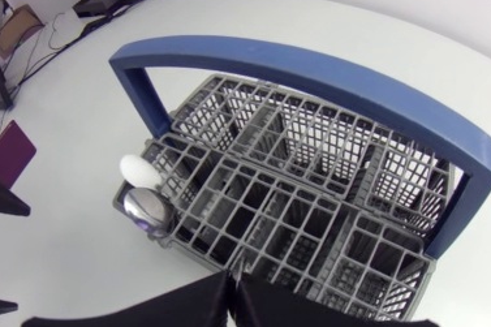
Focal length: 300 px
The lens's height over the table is 29 centimeters.
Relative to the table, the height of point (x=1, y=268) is 0 centimeters.
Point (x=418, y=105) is 21 centimeters above the table.
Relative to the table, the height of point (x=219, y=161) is 12 centimeters.
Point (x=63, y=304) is 0 centimeters above the table.
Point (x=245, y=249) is 14 centimeters above the table.
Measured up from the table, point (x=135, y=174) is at 14 centimeters.
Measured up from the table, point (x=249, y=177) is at 12 centimeters.
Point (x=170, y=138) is 12 centimeters above the table.
